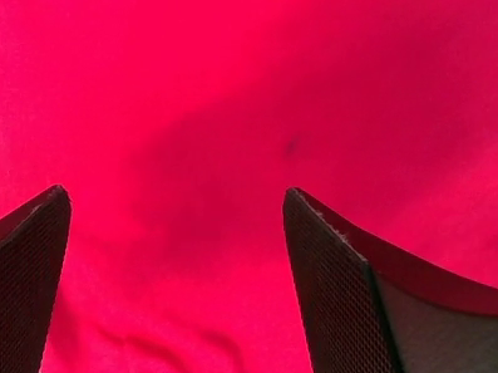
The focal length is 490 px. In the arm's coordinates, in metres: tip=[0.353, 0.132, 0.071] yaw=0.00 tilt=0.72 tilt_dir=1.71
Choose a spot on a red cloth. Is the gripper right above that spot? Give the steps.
Red cloth: at (178, 30)
Where the gripper would land: (190, 164)
Offset right in the image ≈ -0.005 m
Offset up in the image ≈ 0.054 m
Image right, in the arm's axes = (cos(yaw), sin(yaw)) = (cos(0.00), sin(0.00)) = (1.000, 0.000)
Image up, in the arm's axes = (-sin(yaw), cos(yaw)) = (0.000, 1.000)
Move = offset right · image right + offset up · image up = -0.005 · (1.000, 0.000) + 0.054 · (0.000, 1.000) = (-0.005, 0.054) m
New position = tip + move = (0.353, 0.132) + (-0.005, 0.054) = (0.348, 0.186) m
Distance to move = √((-0.005)² + 0.054²) = 0.054 m
Lined up (within 0.02 m)? 0.054 ≥ 0.02, so no
